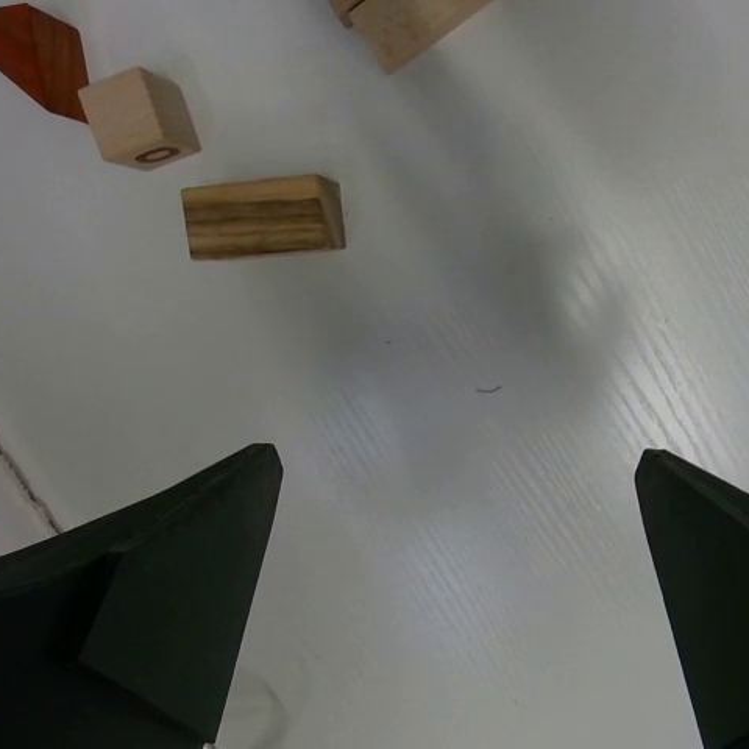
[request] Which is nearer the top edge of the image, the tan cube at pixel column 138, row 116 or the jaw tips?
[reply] The tan cube at pixel column 138, row 116 is closer to the top edge than the jaw tips.
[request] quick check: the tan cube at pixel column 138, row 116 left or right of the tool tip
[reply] Left, judging by the image.
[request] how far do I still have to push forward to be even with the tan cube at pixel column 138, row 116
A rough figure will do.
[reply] 16 cm from the fingertips.
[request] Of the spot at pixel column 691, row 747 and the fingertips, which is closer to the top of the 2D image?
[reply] The fingertips are closer to the top edge than the spot at pixel column 691, row 747.
